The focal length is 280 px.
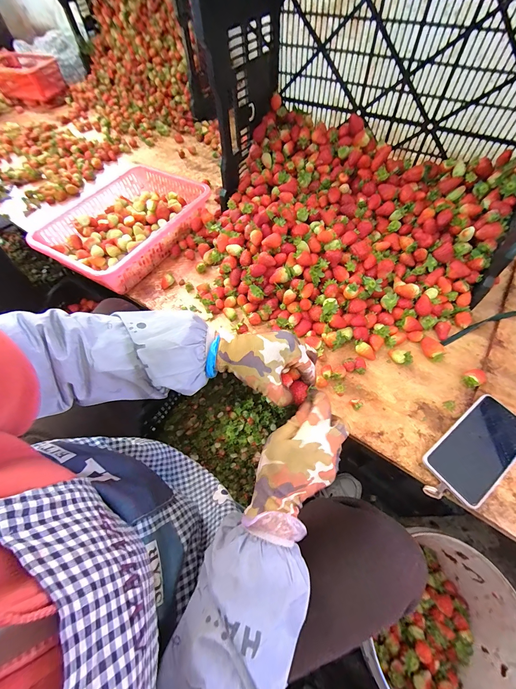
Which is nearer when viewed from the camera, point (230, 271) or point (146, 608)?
point (146, 608)

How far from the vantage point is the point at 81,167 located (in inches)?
32.90

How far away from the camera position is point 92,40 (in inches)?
40.60

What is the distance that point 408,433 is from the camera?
431 millimetres

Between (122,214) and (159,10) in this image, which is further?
(159,10)

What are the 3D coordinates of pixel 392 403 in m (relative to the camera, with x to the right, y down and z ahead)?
(0.222, 0.096, 0.458)

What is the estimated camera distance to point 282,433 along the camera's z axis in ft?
1.032

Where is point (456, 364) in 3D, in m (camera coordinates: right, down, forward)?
(0.351, 0.035, 0.492)

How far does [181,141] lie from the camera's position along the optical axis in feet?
3.226

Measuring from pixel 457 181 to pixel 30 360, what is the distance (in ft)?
2.453

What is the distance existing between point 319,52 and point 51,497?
82.8 centimetres

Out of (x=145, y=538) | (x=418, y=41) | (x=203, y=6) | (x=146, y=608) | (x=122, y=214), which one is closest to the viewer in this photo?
(x=146, y=608)

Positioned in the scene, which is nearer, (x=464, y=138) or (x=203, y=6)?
(x=203, y=6)

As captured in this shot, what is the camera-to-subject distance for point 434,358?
48.9 centimetres

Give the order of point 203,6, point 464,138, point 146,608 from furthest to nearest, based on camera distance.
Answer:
point 464,138 > point 203,6 > point 146,608

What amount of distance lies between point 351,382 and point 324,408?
0.195 metres

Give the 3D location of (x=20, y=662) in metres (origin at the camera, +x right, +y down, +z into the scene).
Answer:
(-0.114, 0.153, 0.134)

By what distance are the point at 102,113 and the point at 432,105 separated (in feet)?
3.780

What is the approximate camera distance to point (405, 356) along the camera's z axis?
1.584 ft

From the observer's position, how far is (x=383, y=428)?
43.6cm

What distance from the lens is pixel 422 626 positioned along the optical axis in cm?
52.5

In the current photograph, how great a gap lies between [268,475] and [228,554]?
0.075m

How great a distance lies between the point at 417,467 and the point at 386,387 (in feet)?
0.414
